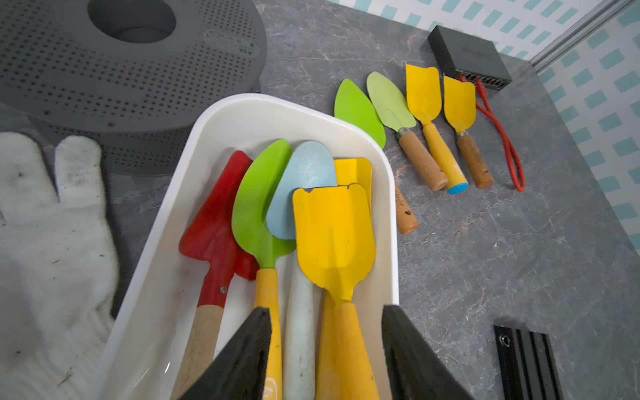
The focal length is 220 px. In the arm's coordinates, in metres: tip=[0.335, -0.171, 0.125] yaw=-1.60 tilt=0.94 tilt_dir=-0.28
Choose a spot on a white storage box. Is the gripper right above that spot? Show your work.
White storage box: at (249, 107)
Going straight down, the gripper lands at: (283, 311)
Gap right in the picture ~ -0.046 m
Gap up in the picture ~ 0.137 m
Picture right, in the arm's axes = (cos(yaw), sin(yaw)) = (cos(-1.60), sin(-1.60)) = (-0.029, -1.000)
Picture up, in the arm's axes = (-sin(yaw), cos(yaw)) = (1.000, -0.029)
Move = gap right * picture right + gap up * picture up = -0.046 * (-0.029, -1.000) + 0.137 * (1.000, -0.029) = (0.138, 0.042) m
New position = tip + move = (0.335, -0.171) + (0.138, 0.042) = (0.473, -0.129) m
Distance to move = sqrt(0.138**2 + 0.042**2) = 0.144 m
Lined up (within 0.02 m)? 0.144 >= 0.02, so no
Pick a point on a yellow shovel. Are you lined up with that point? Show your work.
Yellow shovel: at (334, 239)
Going straight down, the gripper lands at: (283, 311)
Gap right in the picture ~ 0.035 m
Gap up in the picture ~ 0.052 m
Picture right, in the arm's axes = (cos(yaw), sin(yaw)) = (cos(-1.60), sin(-1.60)) = (-0.029, -1.000)
Picture up, in the arm's axes = (-sin(yaw), cos(yaw)) = (1.000, -0.029)
Move = gap right * picture right + gap up * picture up = 0.035 * (-0.029, -1.000) + 0.052 * (1.000, -0.029) = (0.051, -0.037) m
New position = tip + move = (0.335, -0.171) + (0.051, -0.037) = (0.386, -0.208) m
Distance to move = sqrt(0.051**2 + (-0.037)**2) = 0.063 m
Lined up (within 0.02 m)? 0.063 >= 0.02, so no
